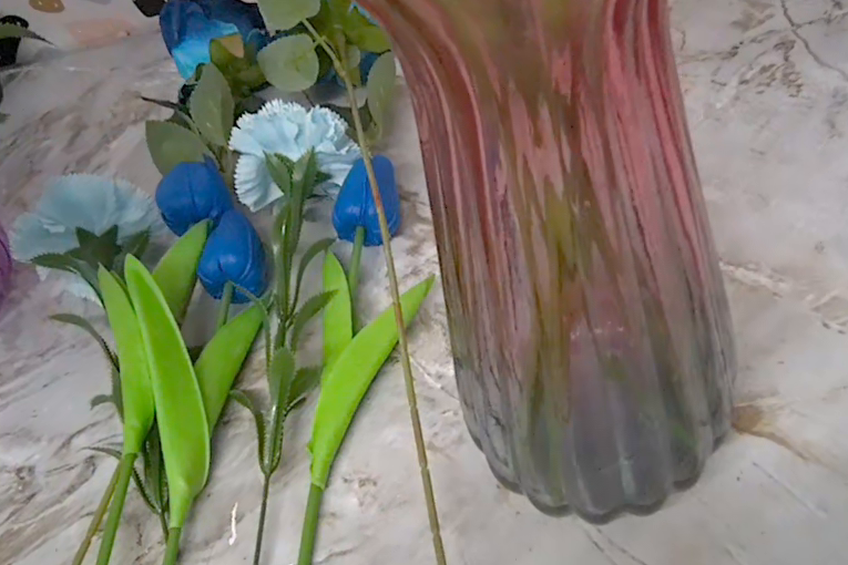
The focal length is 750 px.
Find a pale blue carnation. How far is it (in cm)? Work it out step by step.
Position in the image: (284, 130)
Endpoints: (237, 162), (348, 135)
Apparent span = √((348 - 237)² + (162 - 135)²) = 114 px
Actual span ≈ 5.9 cm
Distance from the camera = focal length · actual span / apparent span = 750 · 5.9 / 114 = 38.8 cm
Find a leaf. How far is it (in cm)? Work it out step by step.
Position in the image: (181, 411)
Endpoints: (152, 276), (193, 499)
Apparent span = √((193 - 152)² + (499 - 276)²) = 227 px
Actual span ≈ 9.6 cm
Distance from the camera = focal length · actual span / apparent span = 750 · 9.6 / 227 = 31.7 cm
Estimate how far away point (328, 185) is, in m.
0.404
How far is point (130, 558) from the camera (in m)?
0.322
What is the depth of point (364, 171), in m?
0.383
